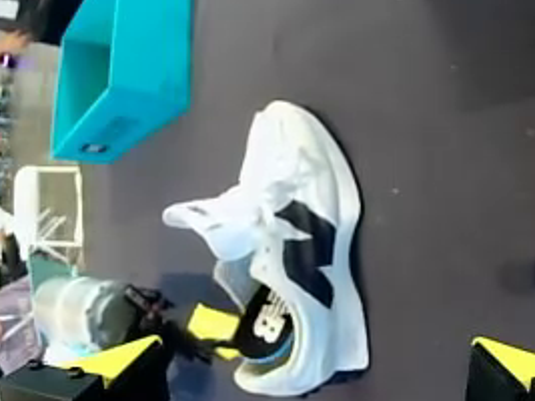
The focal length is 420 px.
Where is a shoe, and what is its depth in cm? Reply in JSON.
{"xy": [279, 231], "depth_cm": 36.2}
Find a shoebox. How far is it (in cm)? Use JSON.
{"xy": [127, 41], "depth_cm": 55.4}
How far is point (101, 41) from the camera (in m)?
0.861
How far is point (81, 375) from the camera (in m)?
0.074
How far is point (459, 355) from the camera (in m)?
0.329
